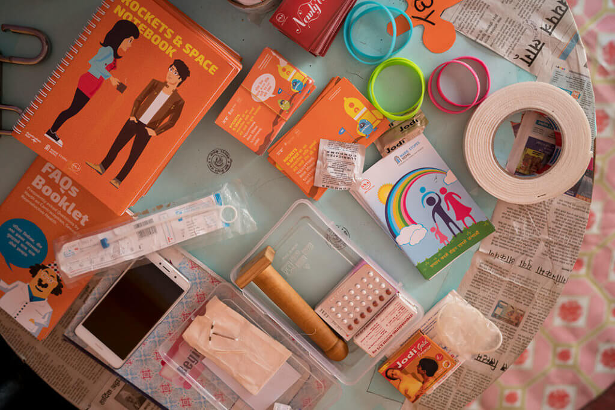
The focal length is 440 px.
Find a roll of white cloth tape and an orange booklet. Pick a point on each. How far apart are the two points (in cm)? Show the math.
Roll of white cloth tape: at (520, 104), depth ≈ 49.5 cm
Orange booklet: at (327, 125), depth ≈ 52.7 cm
Gap in the image plane ≈ 21.8 cm
Depth gap = 52.7 - 49.5 = 3.2 cm
Straight-line distance = √(gap in the image plane² + depth gap²) = √(21.8² + 3.2²) = 22.0 cm
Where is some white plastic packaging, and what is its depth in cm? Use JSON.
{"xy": [157, 232], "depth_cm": 52.6}
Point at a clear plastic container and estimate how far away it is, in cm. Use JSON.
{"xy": [315, 279], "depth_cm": 56.1}
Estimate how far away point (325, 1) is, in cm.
49.2
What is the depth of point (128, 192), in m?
0.513
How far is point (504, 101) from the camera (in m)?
0.498
